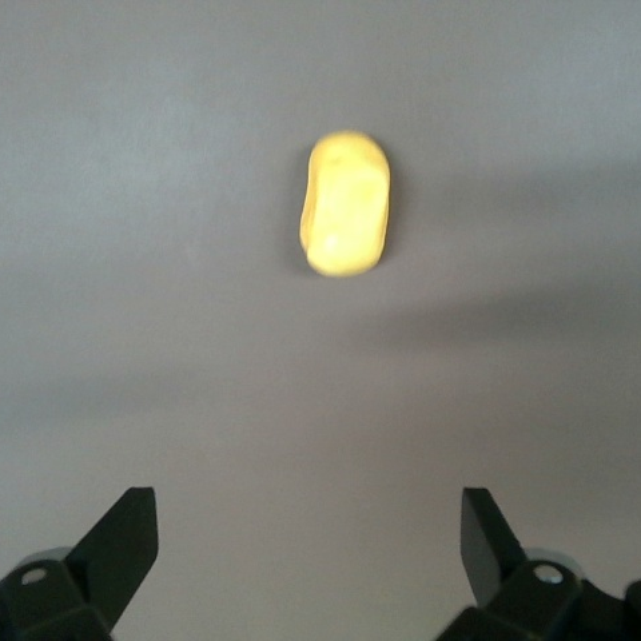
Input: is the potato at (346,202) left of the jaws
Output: No
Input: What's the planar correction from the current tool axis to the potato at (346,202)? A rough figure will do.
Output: Right by 1 centimeter, up by 13 centimeters
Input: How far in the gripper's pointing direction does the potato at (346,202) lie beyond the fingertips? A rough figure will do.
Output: 17 centimeters
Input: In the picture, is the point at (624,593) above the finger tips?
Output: No
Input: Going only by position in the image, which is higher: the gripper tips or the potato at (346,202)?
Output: The potato at (346,202)
